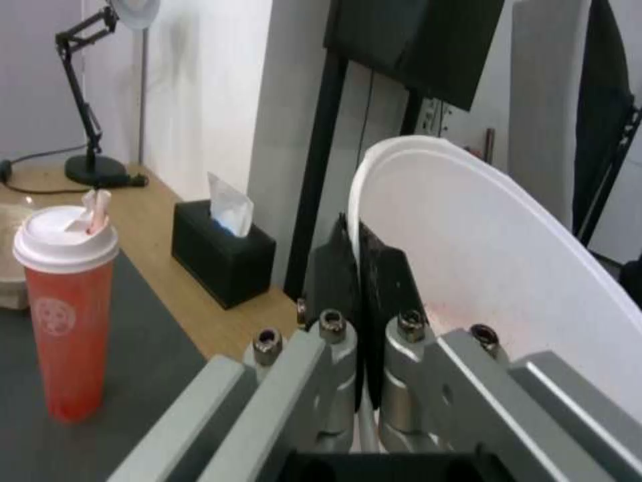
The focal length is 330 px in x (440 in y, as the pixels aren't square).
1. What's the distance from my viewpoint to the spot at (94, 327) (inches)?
Roughly 15 in
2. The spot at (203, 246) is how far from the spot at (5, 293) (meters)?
Roughly 0.29 m
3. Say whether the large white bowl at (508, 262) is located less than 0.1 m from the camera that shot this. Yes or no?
No
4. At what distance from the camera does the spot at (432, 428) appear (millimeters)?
Roughly 82 mm
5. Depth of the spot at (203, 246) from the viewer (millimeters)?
Roughly 654 mm
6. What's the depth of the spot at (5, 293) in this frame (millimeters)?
Roughly 466 mm
